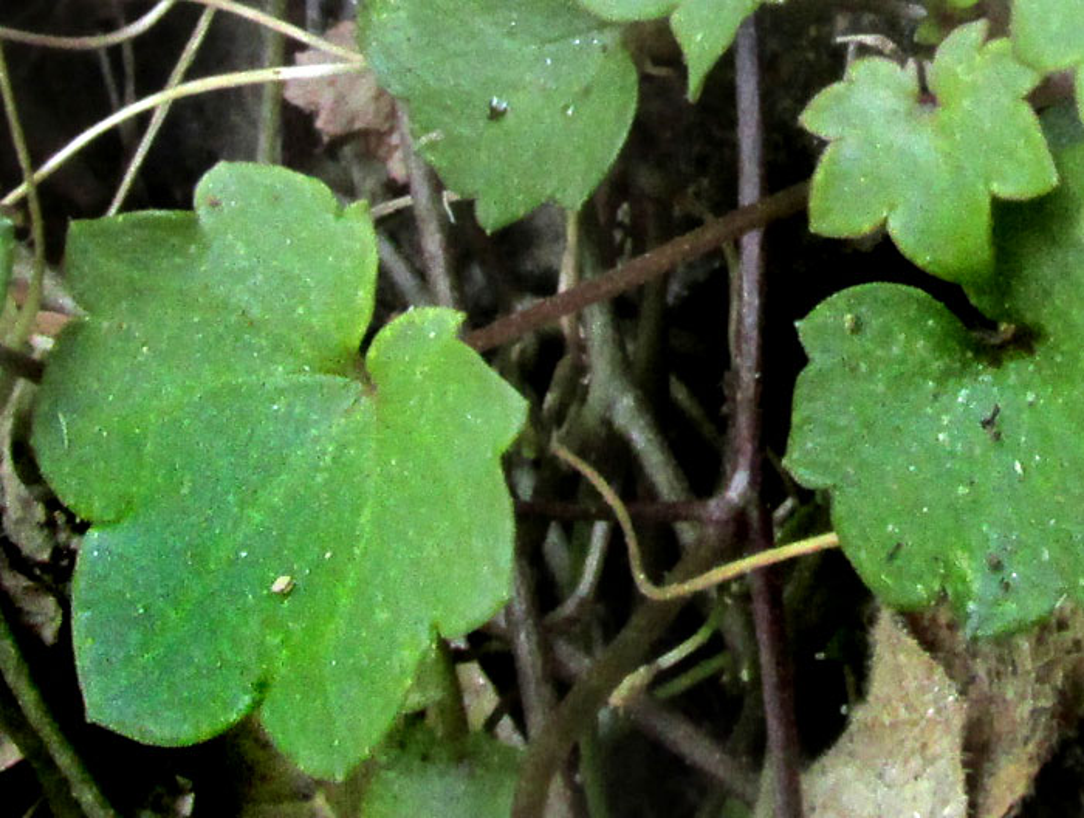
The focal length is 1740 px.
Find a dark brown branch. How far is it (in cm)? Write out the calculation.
Pixel: (641, 268)
Edges: (471, 346), (806, 191)
Size in the image = √((806 − 471)² + (346 − 191)²) = 369 px
True size ≈ 1.8 cm
Depth = focal length × true size / size in the image = 1740 × 1.8 / 369 = 8.5 cm
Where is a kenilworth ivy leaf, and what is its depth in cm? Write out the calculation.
Pixel: (265, 471)
Edges: (214, 169), (316, 773)
Size in the image = √((316 − 214)² + (773 − 169)²) = 613 px
True size ≈ 2.8 cm
Depth = focal length × true size / size in the image = 1740 × 2.8 / 613 = 7.9 cm
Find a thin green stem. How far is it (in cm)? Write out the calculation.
Pixel: (705, 577)
Edges: (553, 453), (835, 546)
Size in the image = √((835 − 553)² + (546 − 453)²) = 297 px
True size ≈ 1.4 cm
Depth = focal length × true size / size in the image = 1740 × 1.4 / 297 = 8.2 cm
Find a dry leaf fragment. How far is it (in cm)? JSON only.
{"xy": [349, 104], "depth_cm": 10.0}
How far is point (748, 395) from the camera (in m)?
0.086
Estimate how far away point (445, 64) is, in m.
0.084
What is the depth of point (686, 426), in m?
0.100
